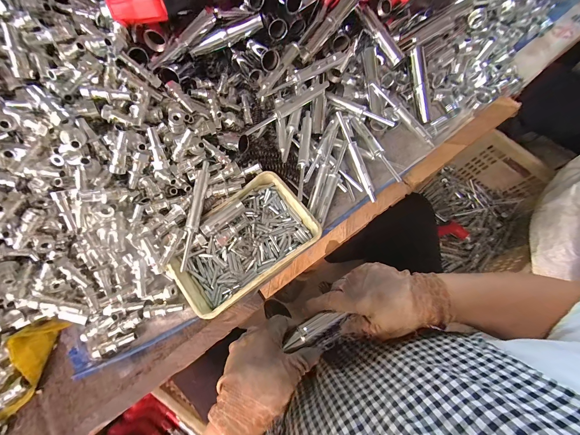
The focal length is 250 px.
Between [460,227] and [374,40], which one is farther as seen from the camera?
[460,227]

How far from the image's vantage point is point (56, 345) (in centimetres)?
34.1

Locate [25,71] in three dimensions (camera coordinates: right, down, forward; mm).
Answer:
(-306, -169, 285)

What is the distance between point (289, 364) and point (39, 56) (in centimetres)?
45.9

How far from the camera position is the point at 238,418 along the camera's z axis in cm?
23.2

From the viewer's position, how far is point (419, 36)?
17.25 inches

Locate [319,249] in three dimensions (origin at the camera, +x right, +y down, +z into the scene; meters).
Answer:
(0.047, 0.051, 0.391)

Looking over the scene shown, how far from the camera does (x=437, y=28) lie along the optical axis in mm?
427

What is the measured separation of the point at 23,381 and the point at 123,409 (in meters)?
0.126

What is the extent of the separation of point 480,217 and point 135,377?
3.469ft

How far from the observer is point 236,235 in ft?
1.193

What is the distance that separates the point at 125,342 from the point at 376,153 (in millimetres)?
462

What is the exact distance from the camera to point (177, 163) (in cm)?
34.4

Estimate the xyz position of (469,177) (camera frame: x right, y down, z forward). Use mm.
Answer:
(698, -156, 961)

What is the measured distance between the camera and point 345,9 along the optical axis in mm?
389

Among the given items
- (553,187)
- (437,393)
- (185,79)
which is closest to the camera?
(437,393)

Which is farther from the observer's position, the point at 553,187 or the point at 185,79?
the point at 553,187

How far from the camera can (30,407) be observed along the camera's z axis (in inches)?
12.41

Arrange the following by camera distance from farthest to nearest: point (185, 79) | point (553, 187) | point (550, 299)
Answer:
point (553, 187) → point (185, 79) → point (550, 299)

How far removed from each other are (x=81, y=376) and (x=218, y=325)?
171mm

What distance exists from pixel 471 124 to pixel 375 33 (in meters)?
0.239

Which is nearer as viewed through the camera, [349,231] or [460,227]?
[349,231]

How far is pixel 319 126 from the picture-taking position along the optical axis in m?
0.418
